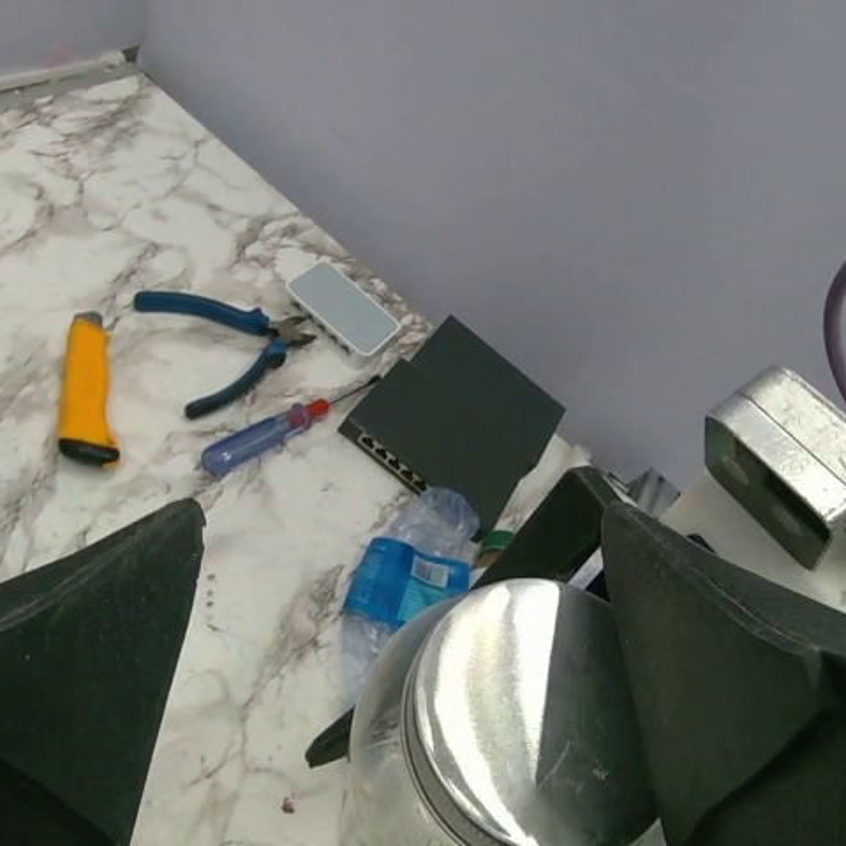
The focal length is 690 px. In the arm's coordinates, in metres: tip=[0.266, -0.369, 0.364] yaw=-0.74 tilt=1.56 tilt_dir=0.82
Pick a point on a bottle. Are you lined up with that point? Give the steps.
Bottle: at (413, 568)
Spot straight below the gripper: (138, 806)
Error right in the picture ≈ 0.153 m
Error up in the picture ≈ 0.171 m
Picture right, in the arm's axes = (cos(yaw), sin(yaw)) = (cos(-0.74), sin(-0.74)) = (0.738, -0.674)
Picture up, in the arm's axes = (-sin(yaw), cos(yaw)) = (0.674, 0.738)
Move = error right × picture right + error up × picture up = 0.153 × (0.738, -0.674) + 0.171 × (0.674, 0.738) = (0.228, 0.023) m
Target = tip + move = (0.266, -0.369) + (0.228, 0.023) = (0.494, -0.346) m
Length of the move = √(0.228² + 0.023²) = 0.229 m
Lined up (within 0.02 m)? 0.229 ≥ 0.02, so no
